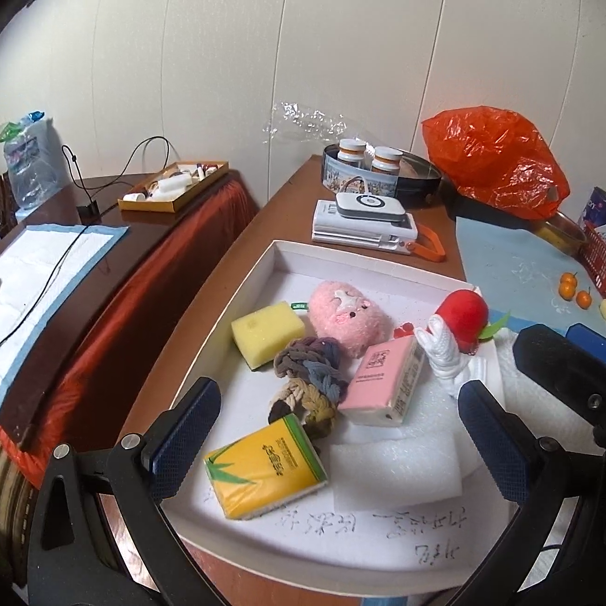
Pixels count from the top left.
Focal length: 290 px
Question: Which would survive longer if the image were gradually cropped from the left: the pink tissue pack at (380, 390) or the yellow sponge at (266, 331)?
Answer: the pink tissue pack

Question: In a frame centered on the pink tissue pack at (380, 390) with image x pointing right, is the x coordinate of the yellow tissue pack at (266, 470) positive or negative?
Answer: negative

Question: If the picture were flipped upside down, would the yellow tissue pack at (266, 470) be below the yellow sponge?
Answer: no

